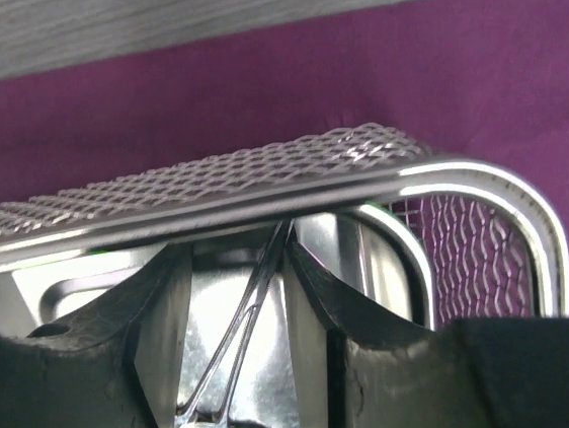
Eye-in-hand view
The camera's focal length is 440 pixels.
Measured left/right from the fingertips, the purple cloth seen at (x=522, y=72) sits 0.091 m right.
Only counting the approach direction, the purple cloth is forward of the fingertip plane by 0.036 m.
